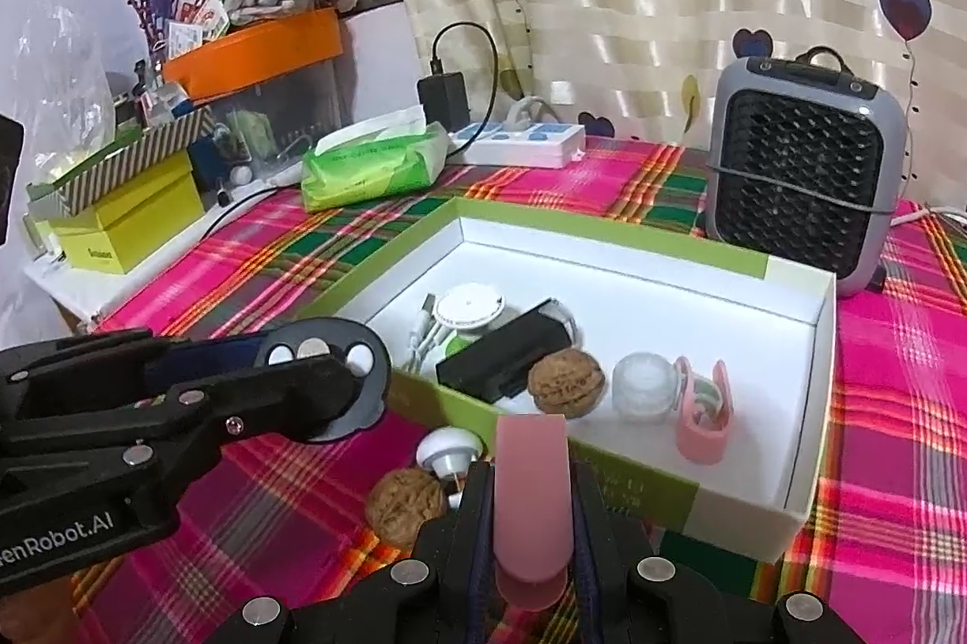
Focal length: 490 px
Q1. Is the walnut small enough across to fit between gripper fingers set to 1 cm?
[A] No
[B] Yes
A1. [A] No

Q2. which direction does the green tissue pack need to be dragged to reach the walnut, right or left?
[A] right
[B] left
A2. [A] right

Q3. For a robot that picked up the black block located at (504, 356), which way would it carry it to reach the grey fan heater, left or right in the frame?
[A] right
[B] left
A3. [A] right

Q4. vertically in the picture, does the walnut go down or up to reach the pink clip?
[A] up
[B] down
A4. [B] down

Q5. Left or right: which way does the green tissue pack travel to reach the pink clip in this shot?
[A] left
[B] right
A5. [B] right

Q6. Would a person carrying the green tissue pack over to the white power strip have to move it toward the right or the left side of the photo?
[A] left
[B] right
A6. [B] right

